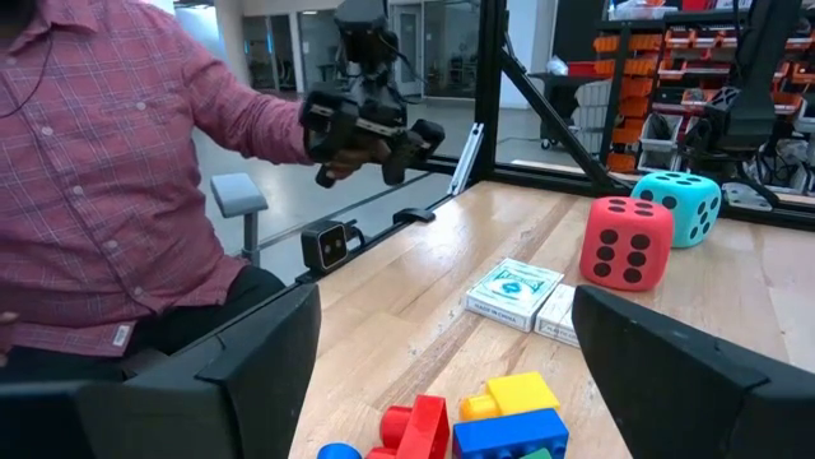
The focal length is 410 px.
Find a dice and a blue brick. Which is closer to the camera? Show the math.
Dice: at (685, 191), depth ~ 47.6 cm
Blue brick: at (507, 437), depth ~ 22.3 cm
Depths: 22.3 < 47.6
Closer to the camera: blue brick
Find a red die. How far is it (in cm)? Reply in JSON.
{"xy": [629, 227], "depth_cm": 40.0}
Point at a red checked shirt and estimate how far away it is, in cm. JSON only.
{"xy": [111, 253], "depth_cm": 45.2}
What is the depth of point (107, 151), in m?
0.44
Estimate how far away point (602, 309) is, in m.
0.09
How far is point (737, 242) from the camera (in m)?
0.54
